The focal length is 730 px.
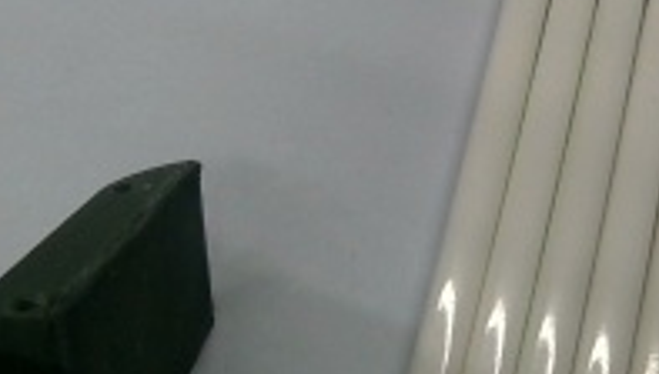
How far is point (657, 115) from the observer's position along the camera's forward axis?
0.340 feet

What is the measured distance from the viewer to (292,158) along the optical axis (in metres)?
0.115

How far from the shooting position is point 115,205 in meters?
0.082

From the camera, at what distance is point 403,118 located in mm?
116

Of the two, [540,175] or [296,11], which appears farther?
[296,11]

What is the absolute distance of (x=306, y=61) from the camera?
0.403 ft

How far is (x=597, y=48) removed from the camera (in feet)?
0.361

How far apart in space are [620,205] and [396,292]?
0.034m

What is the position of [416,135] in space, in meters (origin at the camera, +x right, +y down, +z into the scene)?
(0.014, -0.008, 0.114)

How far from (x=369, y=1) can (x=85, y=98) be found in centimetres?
5.0

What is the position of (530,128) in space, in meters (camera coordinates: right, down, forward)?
(0.030, -0.009, 0.106)

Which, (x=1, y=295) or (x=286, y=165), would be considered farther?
(x=286, y=165)

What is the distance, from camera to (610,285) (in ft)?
0.309

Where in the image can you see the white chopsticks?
(607, 225)

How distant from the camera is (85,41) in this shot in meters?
0.130

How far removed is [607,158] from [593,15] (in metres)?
0.028

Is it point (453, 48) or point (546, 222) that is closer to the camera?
point (546, 222)

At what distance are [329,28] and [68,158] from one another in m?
0.047
